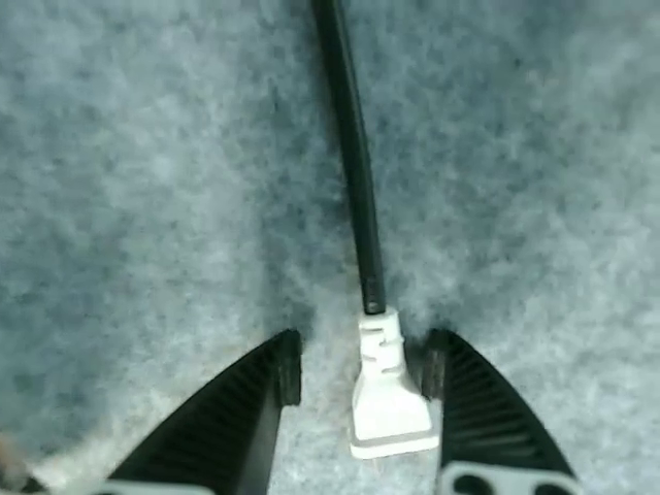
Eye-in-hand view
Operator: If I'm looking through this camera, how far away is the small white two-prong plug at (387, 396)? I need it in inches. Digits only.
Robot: 4.5
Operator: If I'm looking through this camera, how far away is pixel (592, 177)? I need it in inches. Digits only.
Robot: 3.9
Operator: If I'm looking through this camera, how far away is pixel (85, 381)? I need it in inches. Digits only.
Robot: 4.7
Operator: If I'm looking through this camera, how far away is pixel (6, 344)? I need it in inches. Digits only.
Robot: 4.5
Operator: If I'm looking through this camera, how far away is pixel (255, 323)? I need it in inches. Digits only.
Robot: 4.5
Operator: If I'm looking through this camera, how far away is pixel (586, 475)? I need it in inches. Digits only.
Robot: 5.5
